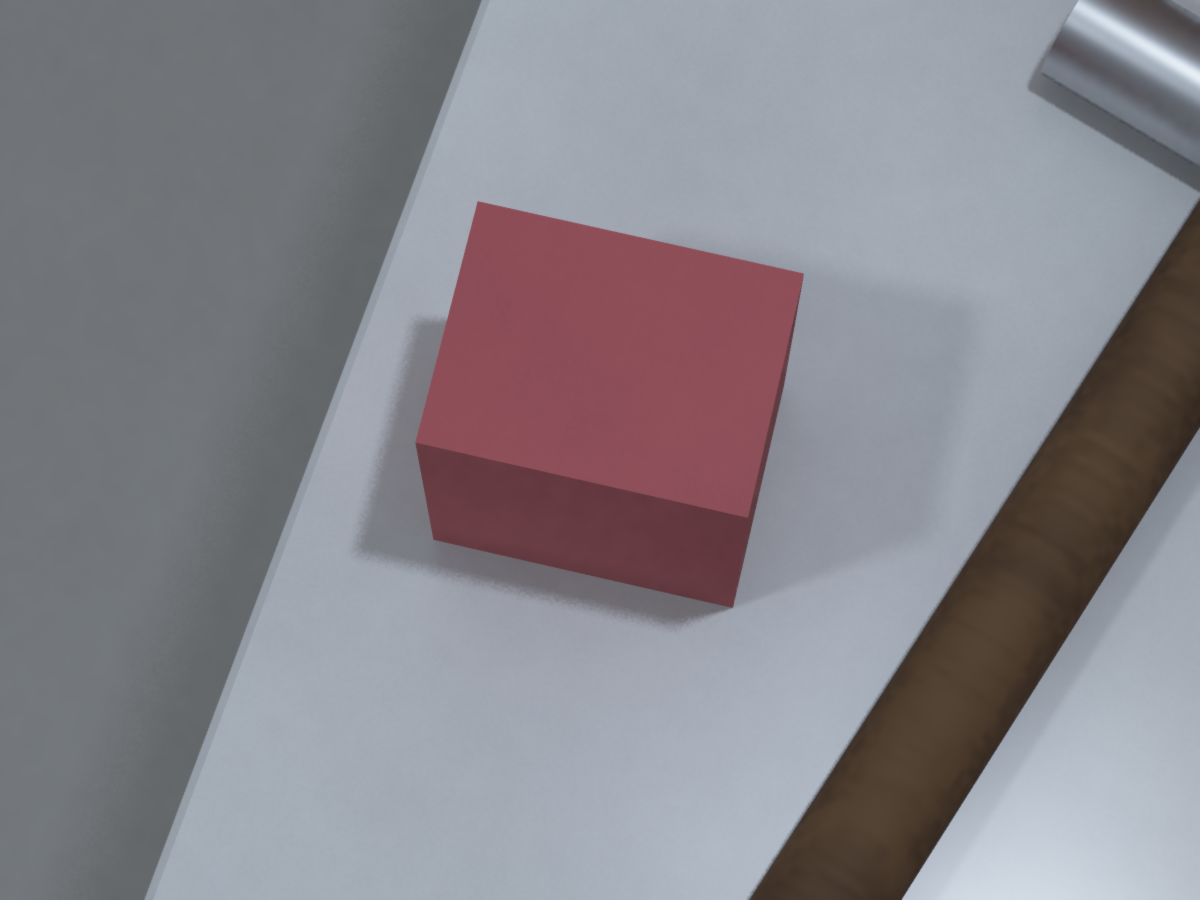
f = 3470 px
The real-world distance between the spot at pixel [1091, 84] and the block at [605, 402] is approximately 14.4 cm.
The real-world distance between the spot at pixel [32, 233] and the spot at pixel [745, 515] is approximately 98.7 cm.
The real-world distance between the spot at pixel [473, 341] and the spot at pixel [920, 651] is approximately 11.3 cm.
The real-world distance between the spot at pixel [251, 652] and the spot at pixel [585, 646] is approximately 6.8 cm.
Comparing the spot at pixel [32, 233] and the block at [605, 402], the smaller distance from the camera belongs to the block at [605, 402].
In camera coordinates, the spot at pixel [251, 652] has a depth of 70.6 cm.
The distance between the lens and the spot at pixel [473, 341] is 64.7 cm.
